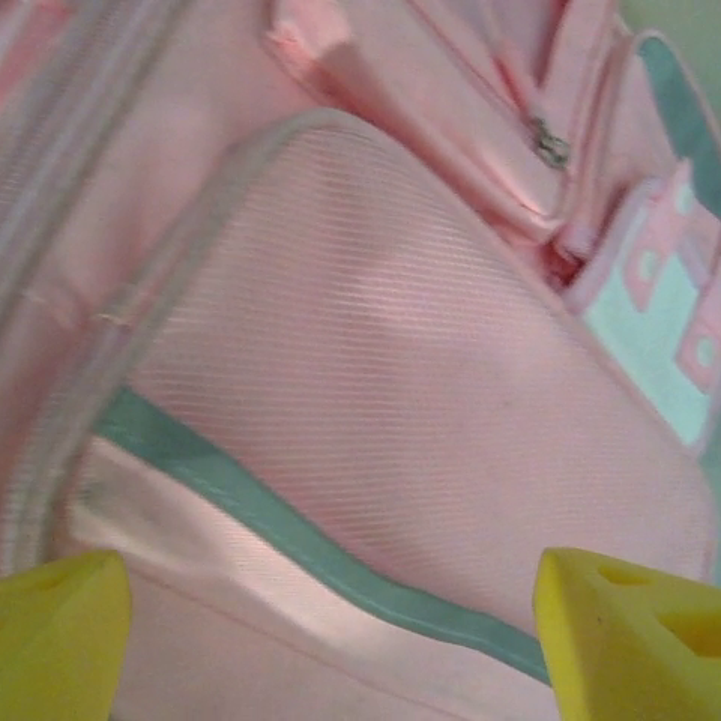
> Would the gripper fingertips be able to reach the grey-green trim strip at pixel [132, 424] by moving at most 2 cm in a straight line?
No
> Camera directions only: what left/right, up/down and forward/back move takes the grey-green trim strip at pixel [132, 424] to the bag at pixel [220, 326]?
1.3 cm to the right, 1.8 cm up and 1.2 cm forward
